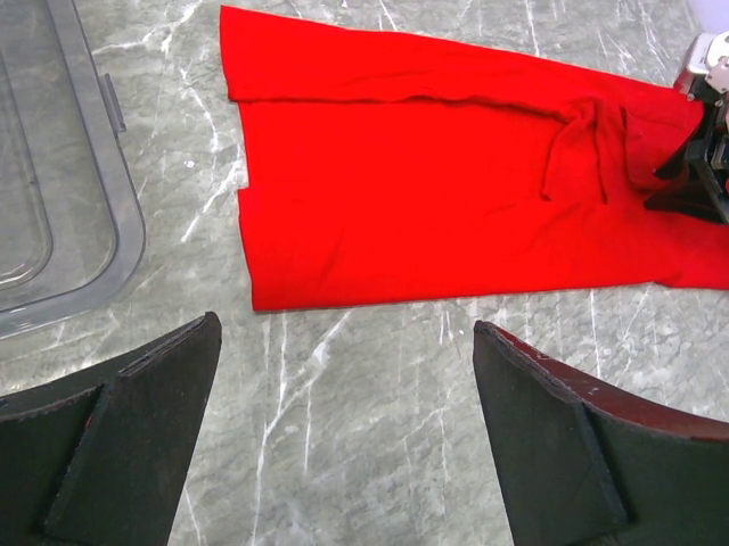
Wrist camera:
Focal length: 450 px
Distance of the cloth near (424, 167) from the lens?
41.0 centimeters

Does reaching the cloth near (424, 167) mean moving the hand left or right?
right

